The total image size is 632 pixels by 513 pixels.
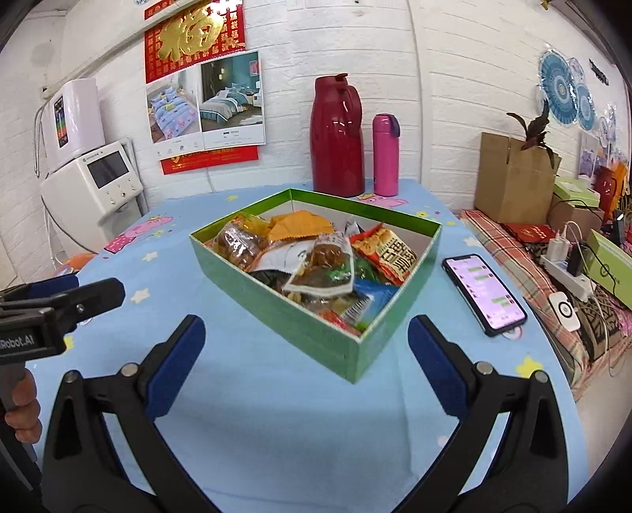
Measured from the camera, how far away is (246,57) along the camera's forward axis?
1.629 ft

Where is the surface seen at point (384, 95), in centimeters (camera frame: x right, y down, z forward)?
(21.9, -41.9, 54.7)

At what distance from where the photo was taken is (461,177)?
633 mm

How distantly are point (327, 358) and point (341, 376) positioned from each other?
24mm

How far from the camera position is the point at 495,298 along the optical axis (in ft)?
0.745

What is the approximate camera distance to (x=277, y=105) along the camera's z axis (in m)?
0.591

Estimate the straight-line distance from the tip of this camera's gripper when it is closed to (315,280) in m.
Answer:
0.090

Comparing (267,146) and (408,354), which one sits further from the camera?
(267,146)

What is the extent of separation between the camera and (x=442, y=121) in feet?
1.820

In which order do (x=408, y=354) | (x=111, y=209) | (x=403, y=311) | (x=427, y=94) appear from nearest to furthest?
(x=408, y=354) → (x=403, y=311) → (x=427, y=94) → (x=111, y=209)

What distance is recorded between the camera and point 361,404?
0.559 ft

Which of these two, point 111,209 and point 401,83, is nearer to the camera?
point 401,83

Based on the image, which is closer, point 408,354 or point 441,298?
point 408,354

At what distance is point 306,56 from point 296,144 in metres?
0.265

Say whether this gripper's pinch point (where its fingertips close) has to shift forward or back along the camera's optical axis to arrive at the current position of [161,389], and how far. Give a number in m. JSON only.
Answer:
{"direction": "back", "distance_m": 0.067}

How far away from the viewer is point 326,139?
1.723ft

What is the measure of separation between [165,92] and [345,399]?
86.4 cm

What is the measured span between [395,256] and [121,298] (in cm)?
27.6

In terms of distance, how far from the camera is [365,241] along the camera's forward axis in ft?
0.896

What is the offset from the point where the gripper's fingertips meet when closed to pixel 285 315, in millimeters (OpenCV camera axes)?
(-18, 23, 79)

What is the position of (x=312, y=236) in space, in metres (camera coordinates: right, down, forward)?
(0.009, -0.012, 0.271)

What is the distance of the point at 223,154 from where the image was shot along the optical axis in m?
0.665

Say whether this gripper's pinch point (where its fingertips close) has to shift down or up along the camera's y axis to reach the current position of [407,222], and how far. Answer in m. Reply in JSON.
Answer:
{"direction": "up", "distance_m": 0.071}

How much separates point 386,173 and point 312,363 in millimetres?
468

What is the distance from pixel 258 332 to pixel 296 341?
0.179ft

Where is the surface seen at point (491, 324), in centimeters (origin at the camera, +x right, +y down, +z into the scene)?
(20.4, 8.5, 19.8)

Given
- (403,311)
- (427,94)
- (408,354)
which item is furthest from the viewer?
(427,94)
